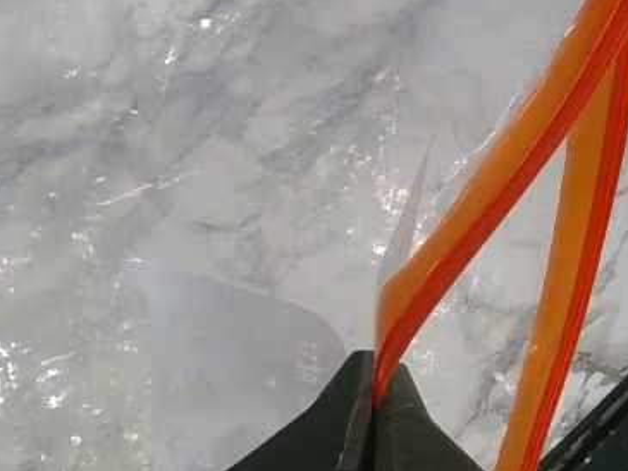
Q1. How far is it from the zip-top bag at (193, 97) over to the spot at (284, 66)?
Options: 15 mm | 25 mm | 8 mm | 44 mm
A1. 44 mm

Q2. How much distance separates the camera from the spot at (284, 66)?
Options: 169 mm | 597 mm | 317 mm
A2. 317 mm

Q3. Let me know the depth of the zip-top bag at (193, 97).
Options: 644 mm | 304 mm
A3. 304 mm

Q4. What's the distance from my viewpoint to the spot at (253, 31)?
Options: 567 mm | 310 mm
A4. 310 mm

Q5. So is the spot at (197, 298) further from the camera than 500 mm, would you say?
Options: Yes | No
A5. No

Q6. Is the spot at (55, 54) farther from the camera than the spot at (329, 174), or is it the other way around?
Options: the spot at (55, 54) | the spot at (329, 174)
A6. the spot at (329, 174)

